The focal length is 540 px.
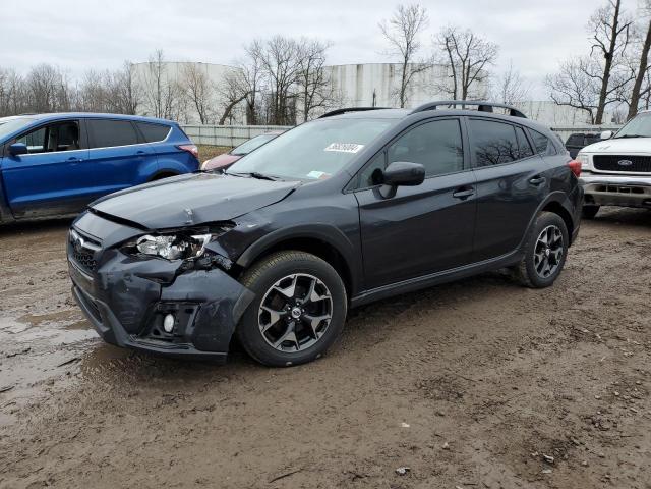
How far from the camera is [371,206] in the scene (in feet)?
12.2

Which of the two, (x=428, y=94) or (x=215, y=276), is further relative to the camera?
(x=428, y=94)

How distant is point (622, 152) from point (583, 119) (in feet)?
130

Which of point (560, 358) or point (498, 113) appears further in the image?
point (498, 113)

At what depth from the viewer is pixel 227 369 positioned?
3430 millimetres

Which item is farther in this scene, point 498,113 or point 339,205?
point 498,113

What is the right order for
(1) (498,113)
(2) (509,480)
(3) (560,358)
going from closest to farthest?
(2) (509,480) → (3) (560,358) → (1) (498,113)

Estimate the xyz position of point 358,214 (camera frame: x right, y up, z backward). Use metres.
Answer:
(0.22, 0.20, -3.64)

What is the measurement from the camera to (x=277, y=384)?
10.6ft

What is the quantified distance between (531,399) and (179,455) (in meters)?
1.97

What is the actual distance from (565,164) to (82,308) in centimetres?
446

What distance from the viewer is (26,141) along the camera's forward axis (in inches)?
297

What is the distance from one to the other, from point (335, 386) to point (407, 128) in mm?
1988

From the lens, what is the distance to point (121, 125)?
27.5 ft

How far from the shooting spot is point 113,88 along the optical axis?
169 feet

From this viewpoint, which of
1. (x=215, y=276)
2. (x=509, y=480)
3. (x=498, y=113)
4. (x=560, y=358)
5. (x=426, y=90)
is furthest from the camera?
(x=426, y=90)

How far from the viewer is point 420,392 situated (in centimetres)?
318

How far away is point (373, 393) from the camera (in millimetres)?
3156

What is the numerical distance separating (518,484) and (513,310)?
241cm

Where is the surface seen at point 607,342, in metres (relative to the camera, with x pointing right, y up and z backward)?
(2.08, -0.72, -3.95)

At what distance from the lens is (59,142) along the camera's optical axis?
7746 mm

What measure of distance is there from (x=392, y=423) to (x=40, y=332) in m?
2.82

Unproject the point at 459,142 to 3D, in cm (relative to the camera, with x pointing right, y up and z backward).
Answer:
(110, 84, -443)
